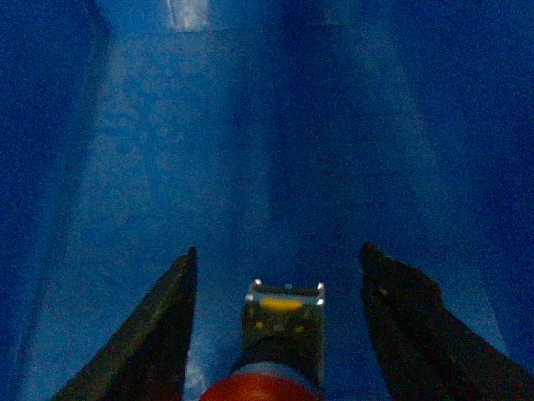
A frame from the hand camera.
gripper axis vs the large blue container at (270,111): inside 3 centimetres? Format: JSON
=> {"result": false}
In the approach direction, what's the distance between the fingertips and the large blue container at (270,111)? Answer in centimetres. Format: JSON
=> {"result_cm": 25.9}
